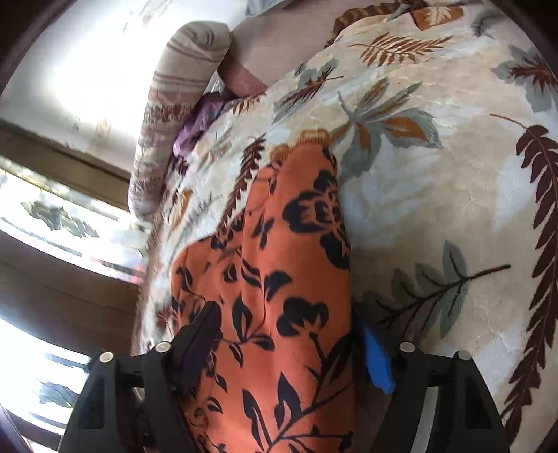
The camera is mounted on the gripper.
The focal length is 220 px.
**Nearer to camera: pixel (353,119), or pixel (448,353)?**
Pretty sure it's pixel (448,353).

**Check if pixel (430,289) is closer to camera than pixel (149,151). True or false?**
True

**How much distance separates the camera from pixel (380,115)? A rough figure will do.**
About 175 mm.

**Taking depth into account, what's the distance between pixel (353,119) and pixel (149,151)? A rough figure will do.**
Best guess: 528 mm.

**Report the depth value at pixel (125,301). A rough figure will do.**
Around 813 mm.

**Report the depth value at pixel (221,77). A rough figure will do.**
I'd estimate 437 mm.

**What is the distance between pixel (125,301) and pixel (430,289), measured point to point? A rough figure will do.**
Estimated: 1137 mm.

